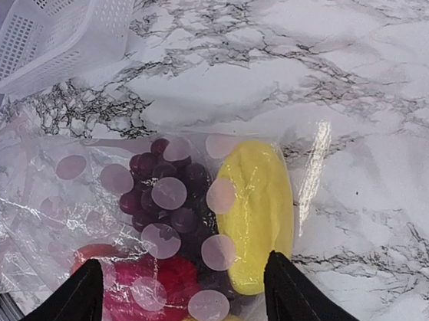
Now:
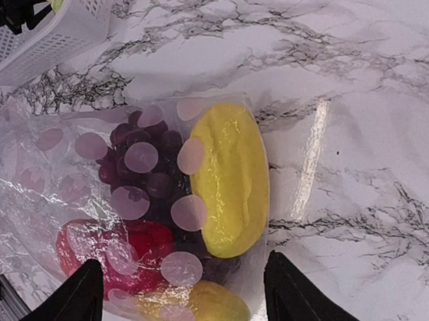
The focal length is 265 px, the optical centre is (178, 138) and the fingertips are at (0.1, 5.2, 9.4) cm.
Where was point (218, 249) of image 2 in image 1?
[245, 289]
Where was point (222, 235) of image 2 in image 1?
[250, 275]
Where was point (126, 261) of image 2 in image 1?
[152, 298]
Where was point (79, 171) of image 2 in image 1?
[98, 199]
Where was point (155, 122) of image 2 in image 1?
[183, 157]
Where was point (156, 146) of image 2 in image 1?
[185, 182]
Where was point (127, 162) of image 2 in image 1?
[154, 196]
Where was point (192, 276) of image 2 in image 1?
[218, 314]
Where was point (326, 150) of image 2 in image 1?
[346, 190]
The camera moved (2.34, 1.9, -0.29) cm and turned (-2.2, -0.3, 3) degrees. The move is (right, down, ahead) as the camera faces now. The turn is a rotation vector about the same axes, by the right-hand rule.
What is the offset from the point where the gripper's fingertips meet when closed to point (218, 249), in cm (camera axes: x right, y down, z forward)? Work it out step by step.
Match in image 1: (245, 289)
Lens distortion: too large to triangulate
Depth by eye ≈ 15.7 cm
Right of the camera ≈ 2.5 cm
Down from the camera ≈ 7.1 cm
Offset = (right, down, depth) - fingertips = (2.5, 7.1, 15.7) - (0.1, 5.2, 9.4) = (2.4, 1.9, 6.3) cm
Would closing now pinch that exact spot? no
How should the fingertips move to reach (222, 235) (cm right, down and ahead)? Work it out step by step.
Match in image 1: (250, 275)
Lens distortion: too large to triangulate
Depth by eye ≈ 15.6 cm
Right of the camera ≈ 2.7 cm
Down from the camera ≈ 6.0 cm
Offset = (right, down, depth) - fingertips = (2.7, 6.0, 15.6) - (0.1, 5.2, 9.4) = (2.6, 0.8, 6.2) cm
Would closing now pinch that exact spot? no
